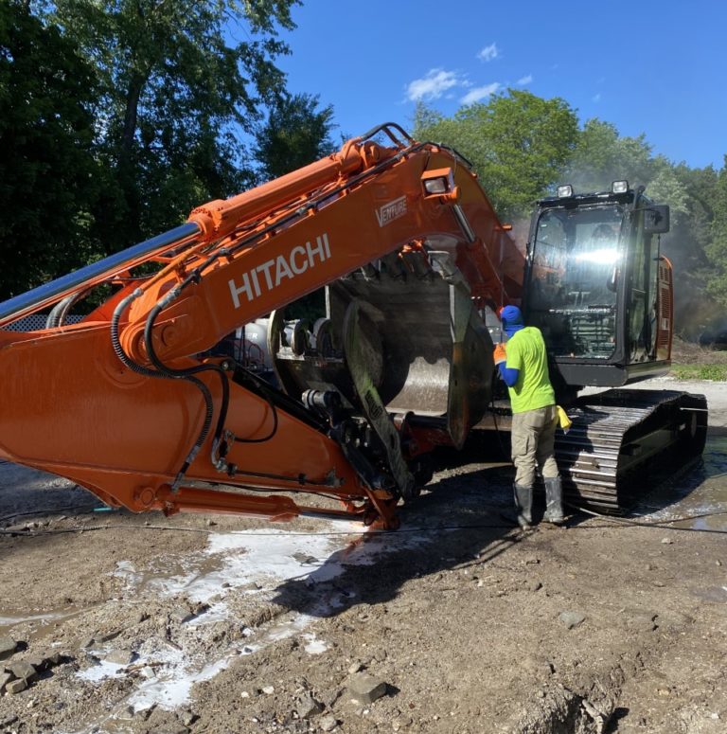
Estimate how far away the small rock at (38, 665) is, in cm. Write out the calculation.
Edges: (31, 667), (47, 659)
Real size ≈ 8.6 cm
Apparent size = sqrt((47 - 31)^2 + (667 - 659)^2) = 18 px
Focal length ≈ 680 px
Depth = focal length * real size / apparent size = 680 * 8.6 / 18 = 324.9 cm
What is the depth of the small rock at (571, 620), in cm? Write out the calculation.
Edges: (557, 617), (585, 617)
Real size ≈ 15.5 cm
Apparent size = 585 - 557 = 28 px
Depth = focal length * real size / apparent size = 680 * 15.5 / 28 = 376.4 cm
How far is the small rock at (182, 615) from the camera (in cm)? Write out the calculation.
Edges: (170, 614), (194, 614)
Real size ≈ 13.7 cm
Apparent size = 194 - 170 = 24 px
Depth = focal length * real size / apparent size = 680 * 13.7 / 24 = 388.2 cm
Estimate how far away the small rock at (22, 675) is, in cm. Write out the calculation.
Edges: (3, 672), (37, 672)
Real size ≈ 16.0 cm
Apparent size = 37 - 3 = 34 px
Depth = focal length * real size / apparent size = 680 * 16.0 / 34 = 320.0 cm
